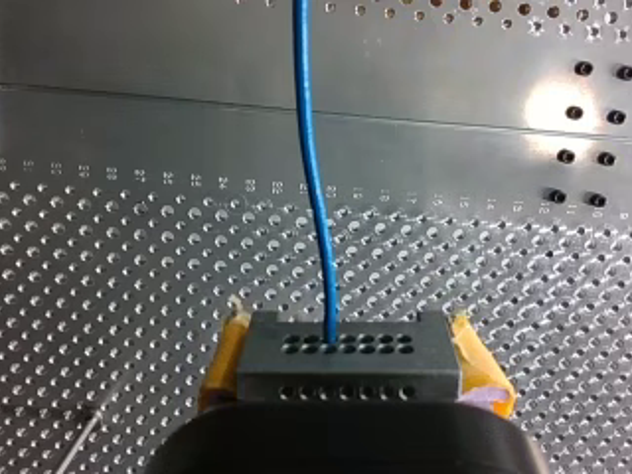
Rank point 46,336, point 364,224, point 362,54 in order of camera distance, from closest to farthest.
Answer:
1. point 362,54
2. point 364,224
3. point 46,336

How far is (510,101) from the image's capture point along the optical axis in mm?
418

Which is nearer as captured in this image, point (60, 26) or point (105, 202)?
point (60, 26)

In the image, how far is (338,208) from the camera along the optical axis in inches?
17.44

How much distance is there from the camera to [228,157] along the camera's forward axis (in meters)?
0.434

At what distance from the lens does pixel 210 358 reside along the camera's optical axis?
479 millimetres

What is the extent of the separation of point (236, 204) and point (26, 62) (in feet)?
0.557

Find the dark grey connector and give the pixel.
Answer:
(350, 360)

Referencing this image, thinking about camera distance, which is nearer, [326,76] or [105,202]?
[326,76]

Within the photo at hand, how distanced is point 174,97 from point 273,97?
6.9cm

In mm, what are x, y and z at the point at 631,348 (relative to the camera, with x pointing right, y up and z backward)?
(254, -90, -470)

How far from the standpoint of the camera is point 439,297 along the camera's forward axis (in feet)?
1.518

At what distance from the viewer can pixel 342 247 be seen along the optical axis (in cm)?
45.2

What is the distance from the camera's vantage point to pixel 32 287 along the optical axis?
467 mm

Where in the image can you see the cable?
[313,176]

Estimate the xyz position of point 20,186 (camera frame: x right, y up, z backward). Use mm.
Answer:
(-215, 36, -445)

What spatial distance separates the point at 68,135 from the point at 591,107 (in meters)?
0.371

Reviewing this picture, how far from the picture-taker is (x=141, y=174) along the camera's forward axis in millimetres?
440

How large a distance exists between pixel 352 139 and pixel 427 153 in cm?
5.5
